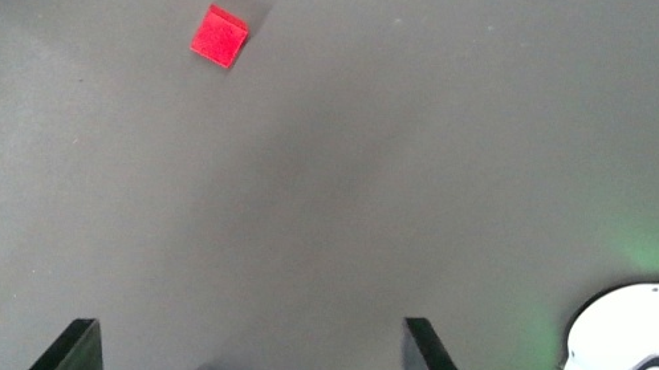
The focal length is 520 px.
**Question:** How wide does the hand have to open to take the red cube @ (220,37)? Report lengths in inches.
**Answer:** 1.4 in.

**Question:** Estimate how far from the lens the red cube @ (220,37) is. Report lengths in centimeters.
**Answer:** 41.7 cm.

